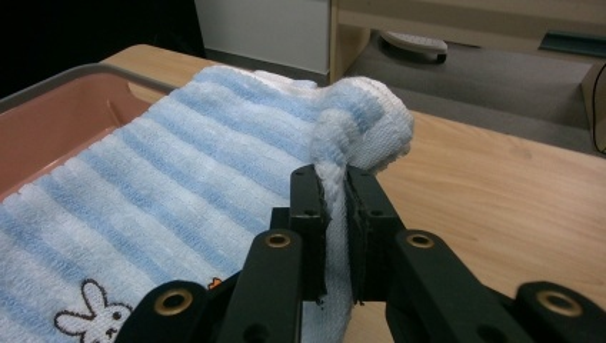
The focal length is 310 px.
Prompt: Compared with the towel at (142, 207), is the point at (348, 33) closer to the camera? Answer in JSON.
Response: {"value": false}

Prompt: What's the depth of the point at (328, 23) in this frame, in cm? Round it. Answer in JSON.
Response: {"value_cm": 137}

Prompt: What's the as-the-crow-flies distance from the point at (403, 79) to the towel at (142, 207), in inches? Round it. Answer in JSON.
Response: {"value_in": 66}

